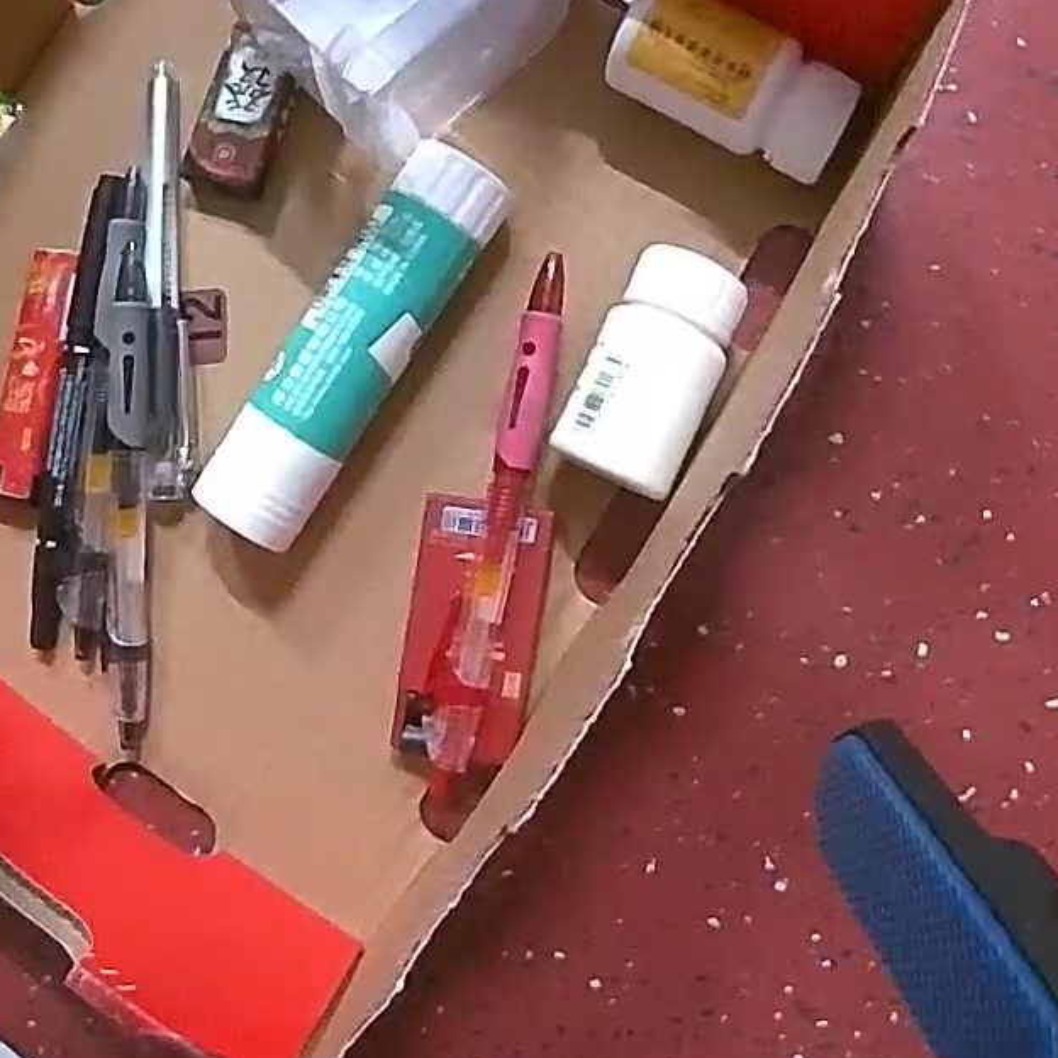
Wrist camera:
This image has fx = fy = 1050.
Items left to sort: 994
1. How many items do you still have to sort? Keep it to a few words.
994 items
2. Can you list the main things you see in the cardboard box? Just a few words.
Pens, glue stick, white bottles, red cards, plastic bag
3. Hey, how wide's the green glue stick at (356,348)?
2.8 cm
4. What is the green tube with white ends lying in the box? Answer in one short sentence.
It looks like a glue stick.
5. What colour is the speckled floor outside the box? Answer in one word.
Red
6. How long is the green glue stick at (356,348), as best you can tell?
11.0 cm
